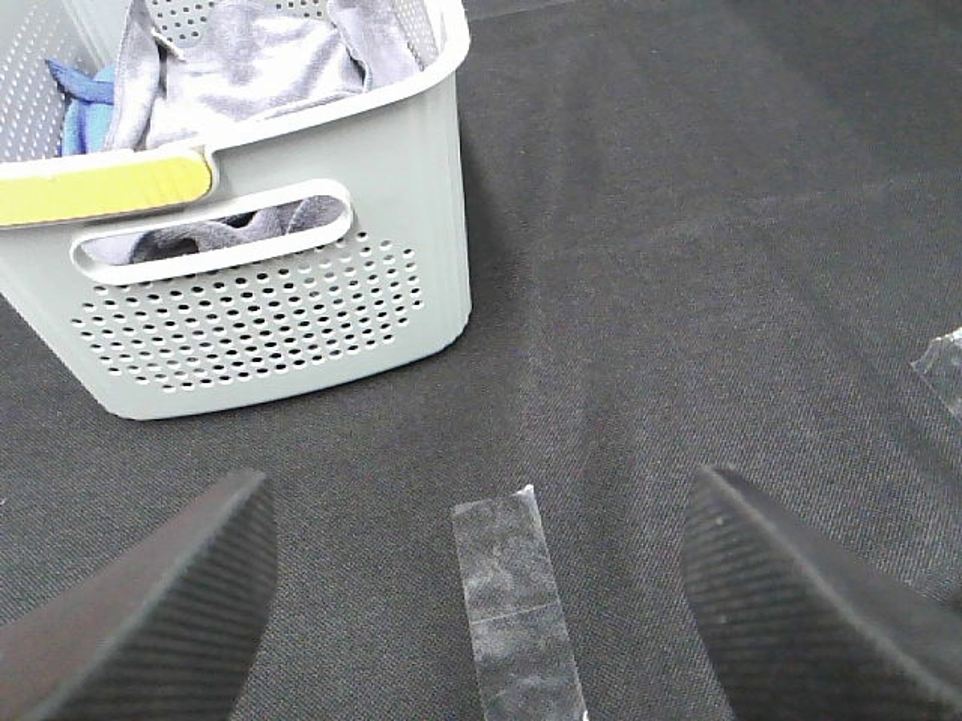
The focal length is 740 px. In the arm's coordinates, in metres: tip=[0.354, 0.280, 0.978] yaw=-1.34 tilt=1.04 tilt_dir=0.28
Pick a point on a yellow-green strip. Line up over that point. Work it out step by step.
Yellow-green strip: at (105, 188)
Going straight down, the gripper lands: below the image
Error right in the image ≈ -0.150 m
Error up in the image ≈ 0.174 m
Image right, in the arm's axes = (cos(yaw), sin(yaw)) = (cos(-1.34), sin(-1.34)) = (0.229, -0.973)
Image up, in the arm's axes = (-sin(yaw), cos(yaw)) = (0.973, 0.229)
Move = error right * image right + error up * image up = -0.150 * (0.229, -0.973) + 0.174 * (0.973, 0.229) = (0.135, 0.186) m
New position = tip + move = (0.354, 0.280) + (0.135, 0.186) = (0.489, 0.466) m
Distance to move = sqrt(0.135^2 + 0.186^2) = 0.230 m
Already lined up (within 0.02 m)? 0.230 >= 0.02, so no
